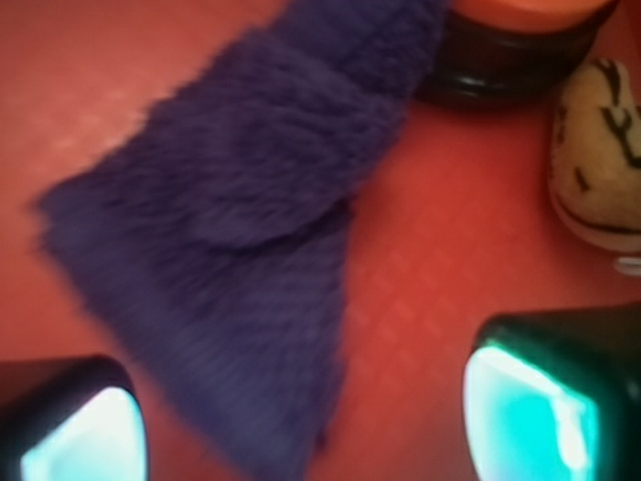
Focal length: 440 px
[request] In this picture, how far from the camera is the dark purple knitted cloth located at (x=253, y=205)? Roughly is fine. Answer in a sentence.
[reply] I'd estimate 85 mm.
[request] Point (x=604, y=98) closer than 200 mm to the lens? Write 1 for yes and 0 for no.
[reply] 1
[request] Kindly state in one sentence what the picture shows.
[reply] The picture shows a close view of a purple cloth and a few small objects on a red surface, with gripper fingers at the lower corners.
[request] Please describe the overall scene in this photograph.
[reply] A dark purple cloth lies folded on a red surface. In the upper right there is a round object with an orange top and a black base, beside a tan, rounded object with dark markings. Two dark gripper fingers with glowing, pale blue-green faces intrude at the lower corners.
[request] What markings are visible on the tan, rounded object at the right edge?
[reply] It bears dark, painted-looking lines and strokes.
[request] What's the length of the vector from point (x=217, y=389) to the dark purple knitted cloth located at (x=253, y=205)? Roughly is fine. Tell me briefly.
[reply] Somewhere around 36 mm.
